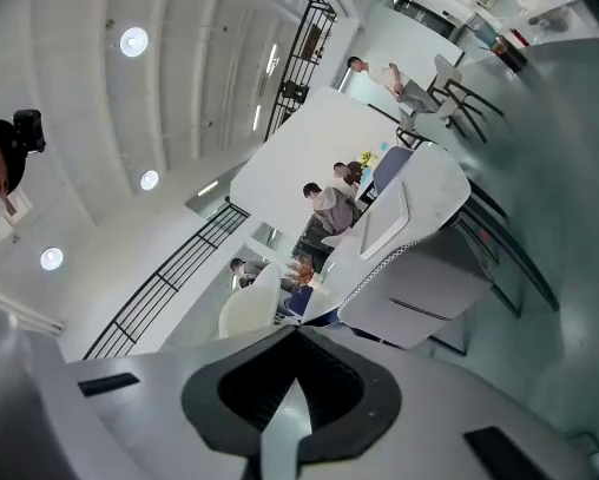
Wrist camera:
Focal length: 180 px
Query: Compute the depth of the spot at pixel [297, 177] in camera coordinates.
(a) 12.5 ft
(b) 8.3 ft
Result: a
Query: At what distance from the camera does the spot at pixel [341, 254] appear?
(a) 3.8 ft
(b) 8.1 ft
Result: a
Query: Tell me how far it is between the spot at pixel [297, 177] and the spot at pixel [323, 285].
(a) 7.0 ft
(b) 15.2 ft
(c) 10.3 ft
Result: c
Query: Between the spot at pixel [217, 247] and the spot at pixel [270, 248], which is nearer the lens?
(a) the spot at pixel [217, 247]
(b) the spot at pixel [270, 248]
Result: a
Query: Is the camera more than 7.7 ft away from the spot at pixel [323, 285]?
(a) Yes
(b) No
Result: b
